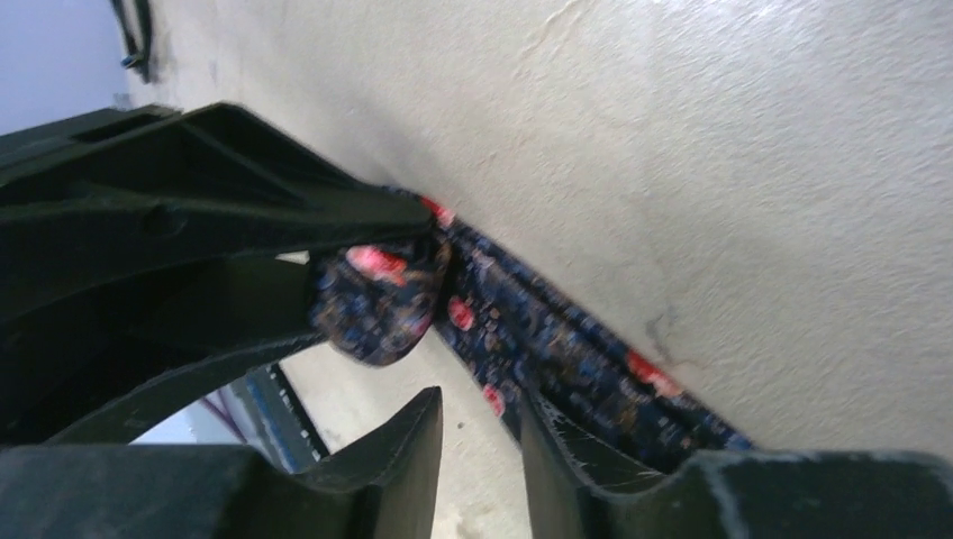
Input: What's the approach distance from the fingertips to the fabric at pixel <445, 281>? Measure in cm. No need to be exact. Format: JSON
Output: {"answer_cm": 4}
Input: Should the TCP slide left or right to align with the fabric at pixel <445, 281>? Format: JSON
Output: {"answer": "left"}
